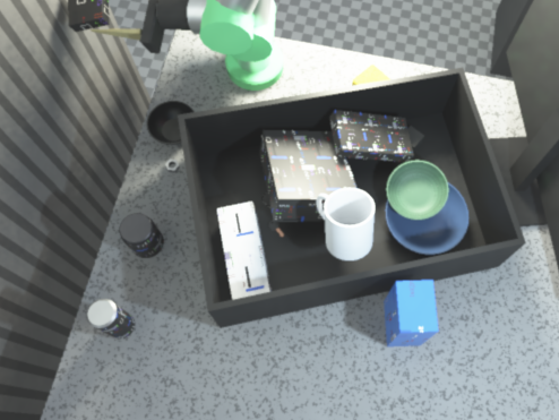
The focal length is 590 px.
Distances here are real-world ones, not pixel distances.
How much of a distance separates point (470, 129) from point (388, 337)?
46.6 centimetres

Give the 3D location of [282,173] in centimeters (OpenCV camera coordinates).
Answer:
(0.6, -7.2, 117.0)

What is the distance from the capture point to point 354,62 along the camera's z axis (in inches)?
56.22

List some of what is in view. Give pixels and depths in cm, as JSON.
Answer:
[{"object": "can", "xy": [110, 318], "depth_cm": 109.2}, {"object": "box", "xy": [370, 136], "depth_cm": 123.7}, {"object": "bowl", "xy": [418, 189], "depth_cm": 125.6}, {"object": "mug", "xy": [347, 213], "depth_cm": 114.2}]

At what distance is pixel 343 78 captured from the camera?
1.413 m

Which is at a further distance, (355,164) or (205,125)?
(355,164)

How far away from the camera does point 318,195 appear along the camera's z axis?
44.94 inches

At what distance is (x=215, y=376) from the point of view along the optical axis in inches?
46.36

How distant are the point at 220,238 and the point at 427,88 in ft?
1.803

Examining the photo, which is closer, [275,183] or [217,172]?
[275,183]

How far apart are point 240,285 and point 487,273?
0.523m

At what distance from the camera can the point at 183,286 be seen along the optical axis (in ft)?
4.083

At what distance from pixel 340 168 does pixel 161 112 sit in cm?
44.4

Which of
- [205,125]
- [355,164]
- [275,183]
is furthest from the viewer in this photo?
[355,164]

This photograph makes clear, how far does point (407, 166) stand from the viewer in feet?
4.115

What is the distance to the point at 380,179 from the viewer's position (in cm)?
131.1

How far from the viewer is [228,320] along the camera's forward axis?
1.161 metres

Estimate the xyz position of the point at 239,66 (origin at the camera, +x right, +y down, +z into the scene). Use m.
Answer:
(-0.092, -0.336, 1.392)
